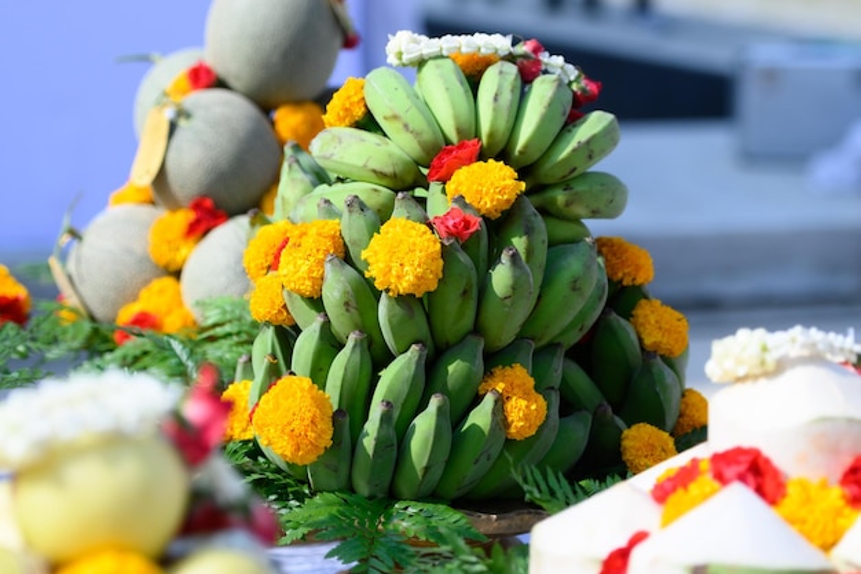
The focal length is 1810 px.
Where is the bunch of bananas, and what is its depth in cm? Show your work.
Location: (475, 292)
Opposite edges: (442, 498), (491, 65)
Size in pixels = √((491 - 442)² + (498 - 65)²) = 436 px
Physical size ≈ 36.2 cm
Distance = focal length · physical size / size in pixels = 1810 · 36.2 / 436 = 150.3 cm
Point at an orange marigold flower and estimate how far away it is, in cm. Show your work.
Location: (295, 420)
Opposite edges: (279, 379), (310, 463)
Size in pixels = √((310 - 279)² + (463 - 379)²) = 90 px
Physical size ≈ 7.1 cm
Distance = focal length · physical size / size in pixels = 1810 · 7.1 / 90 = 142.8 cm
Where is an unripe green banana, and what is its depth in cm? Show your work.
Location: (365, 157)
Opposite edges: (311, 141), (421, 176)
Size in pixels = √((421 - 311)² + (176 - 141)²) = 115 px
Physical size ≈ 9.8 cm
Distance = focal length · physical size / size in pixels = 1810 · 9.8 / 115 = 154.2 cm
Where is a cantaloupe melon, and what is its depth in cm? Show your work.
Location: (219, 153)
Opposite edges: (169, 208), (257, 108)
Size in pixels = √((257 - 169)² + (208 - 108)²) = 133 px
Physical size ≈ 14.4 cm
Distance = focal length · physical size / size in pixels = 1810 · 14.4 / 133 = 196.0 cm
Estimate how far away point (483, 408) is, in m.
1.461
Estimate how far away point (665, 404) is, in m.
1.574
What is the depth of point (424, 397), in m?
1.480
